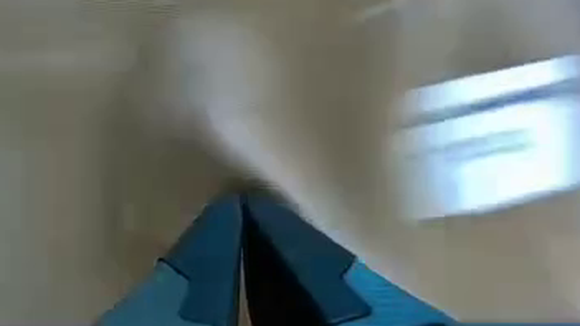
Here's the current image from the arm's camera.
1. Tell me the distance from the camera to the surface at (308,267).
7.5 centimeters
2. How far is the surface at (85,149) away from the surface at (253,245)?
5.6 centimeters
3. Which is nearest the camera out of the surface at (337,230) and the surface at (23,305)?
the surface at (23,305)
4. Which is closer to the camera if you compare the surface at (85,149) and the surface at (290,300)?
the surface at (290,300)
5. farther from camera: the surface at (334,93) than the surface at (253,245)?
yes
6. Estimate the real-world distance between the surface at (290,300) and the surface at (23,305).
7.4 centimeters
